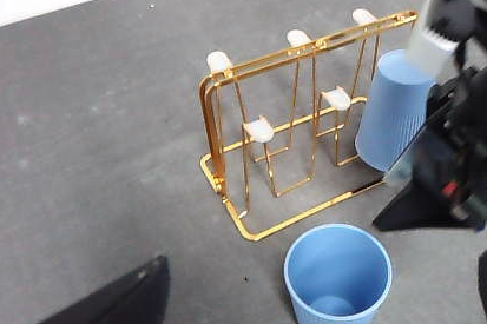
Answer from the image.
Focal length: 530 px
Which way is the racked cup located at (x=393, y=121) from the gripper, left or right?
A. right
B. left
A
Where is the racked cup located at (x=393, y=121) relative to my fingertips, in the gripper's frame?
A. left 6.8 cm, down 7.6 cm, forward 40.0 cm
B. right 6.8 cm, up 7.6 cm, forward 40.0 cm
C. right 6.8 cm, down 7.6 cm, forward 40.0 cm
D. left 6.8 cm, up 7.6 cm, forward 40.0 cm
C
